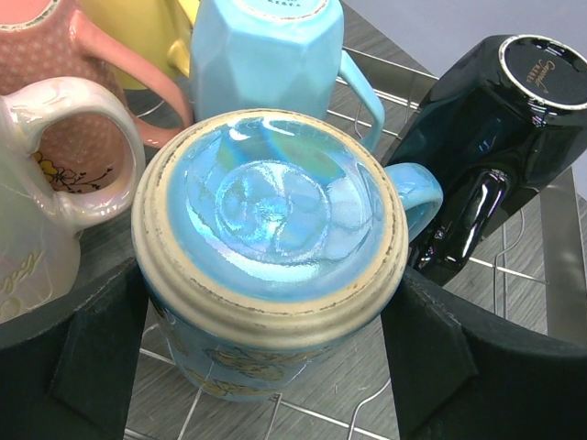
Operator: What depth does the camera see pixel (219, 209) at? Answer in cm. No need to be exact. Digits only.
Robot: 11
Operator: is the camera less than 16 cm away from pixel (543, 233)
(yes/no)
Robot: No
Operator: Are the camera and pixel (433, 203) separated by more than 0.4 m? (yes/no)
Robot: No
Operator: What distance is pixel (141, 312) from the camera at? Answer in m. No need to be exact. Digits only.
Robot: 0.13
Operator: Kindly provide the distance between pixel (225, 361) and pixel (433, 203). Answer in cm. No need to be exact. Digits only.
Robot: 11
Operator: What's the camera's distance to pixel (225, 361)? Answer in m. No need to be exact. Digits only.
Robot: 0.11
